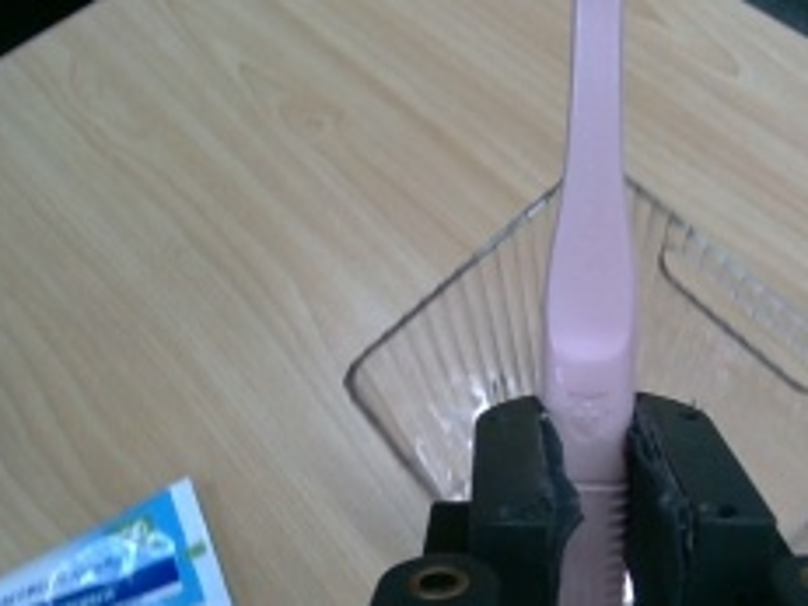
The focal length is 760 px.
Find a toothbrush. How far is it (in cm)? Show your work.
Position in the image: (589, 271)
Edges: (549, 416), (630, 417)
Size in the image = sqrt((630 - 549)^2 + (417 - 416)^2) = 81 px
Actual size: about 1.0 cm
Depth = focal length * actual size / size in the image = 760 * 1.0 / 81 = 9.4 cm
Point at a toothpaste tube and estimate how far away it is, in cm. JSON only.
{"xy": [117, 597], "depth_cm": 26.2}
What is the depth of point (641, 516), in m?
0.092
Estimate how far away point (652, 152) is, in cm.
34.8
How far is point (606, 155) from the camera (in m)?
0.109
